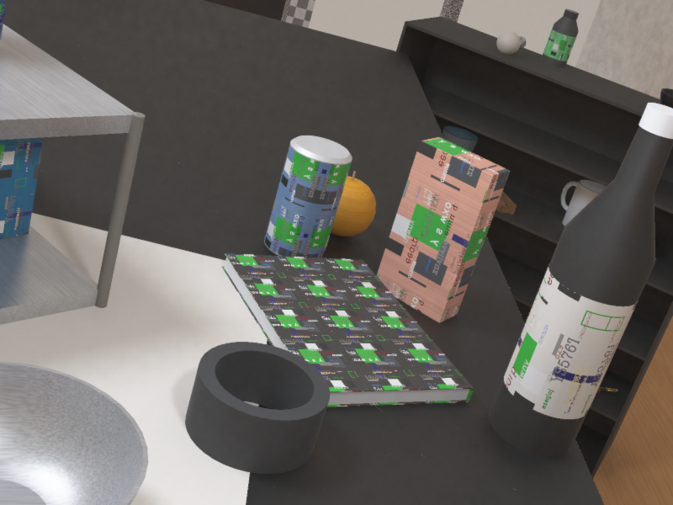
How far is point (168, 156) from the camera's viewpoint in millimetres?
1220

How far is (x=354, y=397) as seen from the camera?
0.83m

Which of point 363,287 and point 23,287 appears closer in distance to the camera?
point 23,287

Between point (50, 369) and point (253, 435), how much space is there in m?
0.15

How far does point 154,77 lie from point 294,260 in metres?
0.59

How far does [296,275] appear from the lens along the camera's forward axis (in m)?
0.99

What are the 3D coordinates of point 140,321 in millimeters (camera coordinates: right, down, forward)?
(-169, 59, 862)

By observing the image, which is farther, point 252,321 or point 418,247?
point 418,247

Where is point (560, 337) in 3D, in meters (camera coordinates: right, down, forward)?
(0.180, 0.069, 0.802)

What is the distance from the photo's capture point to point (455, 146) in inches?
39.32

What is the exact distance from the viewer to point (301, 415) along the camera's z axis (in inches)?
28.11

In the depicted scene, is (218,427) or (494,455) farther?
(494,455)

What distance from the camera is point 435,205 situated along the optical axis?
0.99m

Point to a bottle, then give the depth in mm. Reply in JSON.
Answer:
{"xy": [585, 301], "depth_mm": 785}

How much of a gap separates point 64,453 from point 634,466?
72.74 inches

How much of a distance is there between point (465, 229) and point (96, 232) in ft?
1.19

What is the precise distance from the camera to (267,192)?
1.20 meters

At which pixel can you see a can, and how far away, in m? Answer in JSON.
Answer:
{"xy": [307, 197], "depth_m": 1.014}

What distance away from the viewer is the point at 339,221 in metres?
1.11
